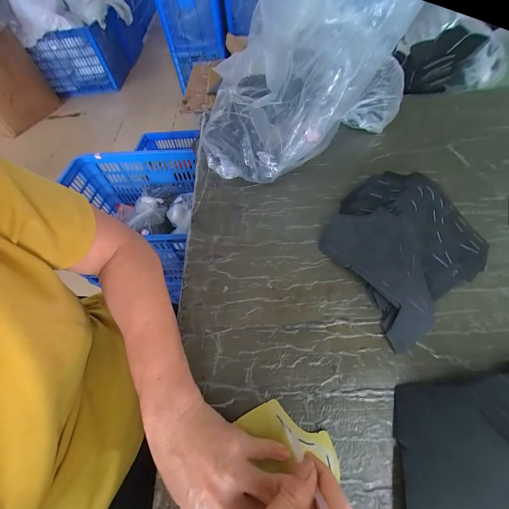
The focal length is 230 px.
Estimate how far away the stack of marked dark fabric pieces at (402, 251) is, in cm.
33.7
